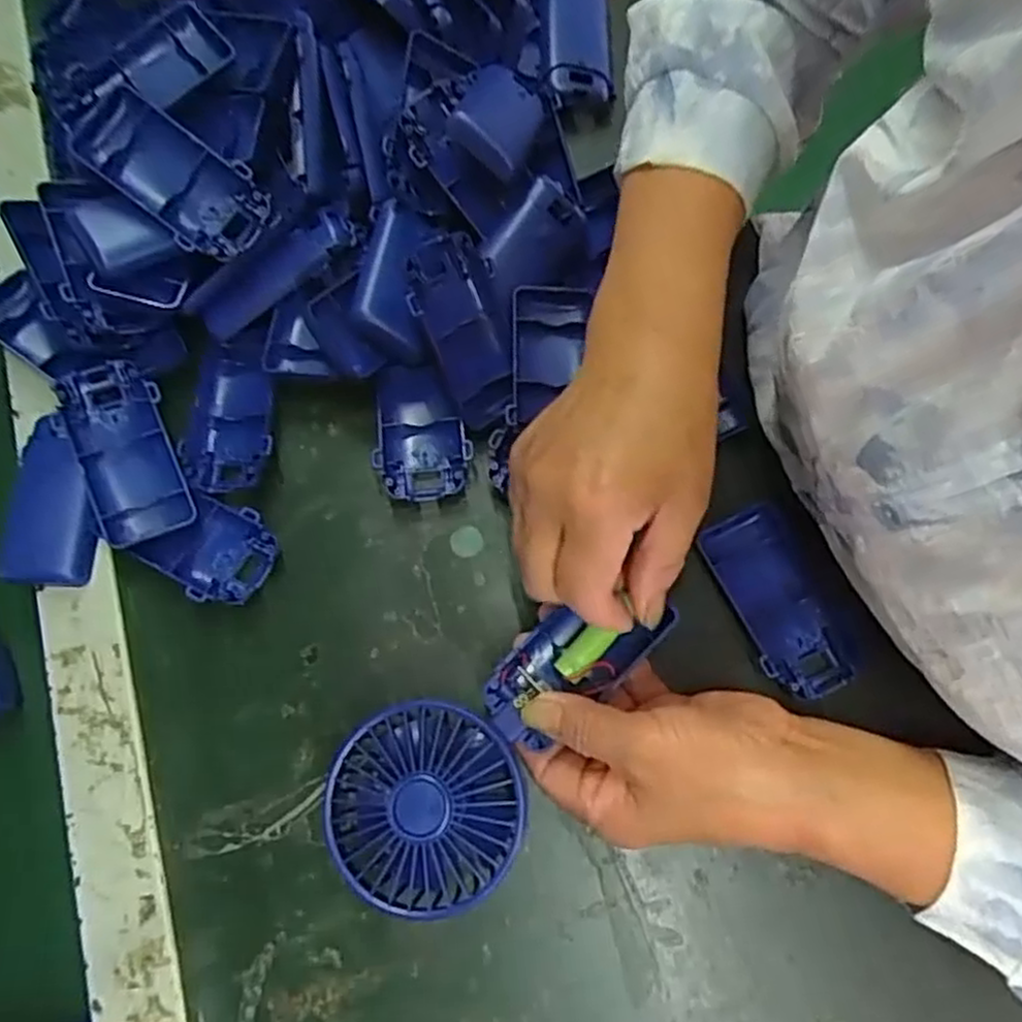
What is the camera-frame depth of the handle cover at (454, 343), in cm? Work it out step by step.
Edge pixels: (431, 238), (493, 425)
True size across the line of sight ≈ 10.0 cm
Size in the image = sqrt((493 - 431)^2 + (425 - 238)^2) = 197 px
Focal length ≈ 770 px
Depth = focal length * true size / size in the image = 770 * 10.0 / 197 = 39.1 cm
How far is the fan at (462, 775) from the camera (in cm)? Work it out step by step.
Edge pixels: (568, 608), (368, 904)
True size across the line of sight ≈ 16.2 cm
Size in the image = sqrt((568 - 368)^2 + (904 - 608)^2) = 357 px
Depth = focal length * true size / size in the image = 770 * 16.2 / 357 = 34.9 cm
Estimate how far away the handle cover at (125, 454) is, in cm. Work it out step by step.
Edge pixels: (98, 366), (155, 538)
True size across the line of sight ≈ 9.5 cm
Size in the image = sqrt((155 - 98)^2 + (538 - 366)^2) = 181 px
Depth = focal length * true size / size in the image = 770 * 9.5 / 181 = 40.4 cm
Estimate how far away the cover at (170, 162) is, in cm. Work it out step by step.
Edge pixels: (87, 110), (252, 244)
True size across the line of sight ≈ 10.9 cm
Size in the image = sqrt((252 - 87)^2 + (244 - 110)^2) = 213 px
Depth = focal length * true size / size in the image = 770 * 10.9 / 213 = 39.4 cm
